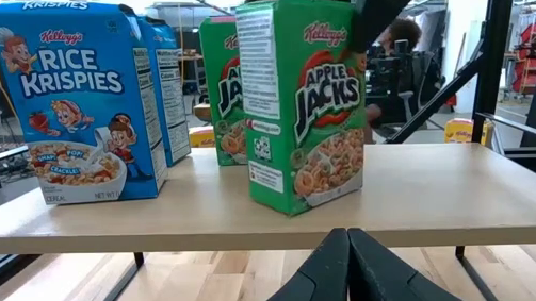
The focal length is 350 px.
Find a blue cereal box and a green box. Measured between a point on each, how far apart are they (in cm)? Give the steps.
Blue cereal box: at (157, 31), depth: about 28.0 cm
Green box: at (301, 71), depth: about 19.6 cm
Gap in the image plane: about 13.7 cm
Depth gap = 28.0 - 19.6 = 8.4 cm
Straight-line distance = sqrt(gap in the image plane^2 + depth gap^2) = sqrt(13.7^2 + 8.4^2) = 16.1 cm
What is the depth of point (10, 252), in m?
0.200
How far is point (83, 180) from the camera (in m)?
0.231
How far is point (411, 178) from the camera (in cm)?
27.9
